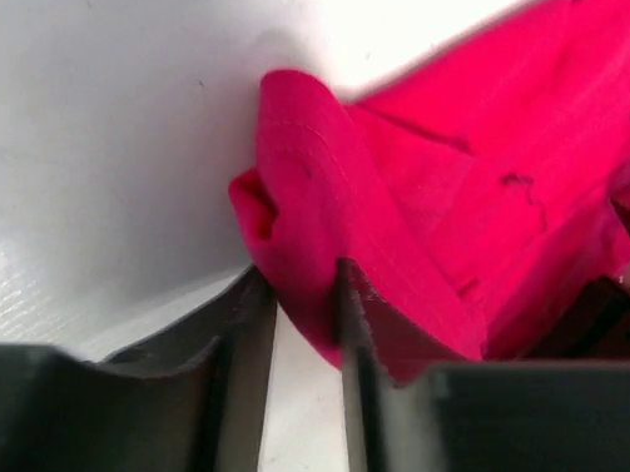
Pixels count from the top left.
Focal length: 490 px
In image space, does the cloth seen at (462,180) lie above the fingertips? yes
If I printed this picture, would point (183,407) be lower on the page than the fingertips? yes
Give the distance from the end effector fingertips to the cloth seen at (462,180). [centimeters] about 6.9 centimeters
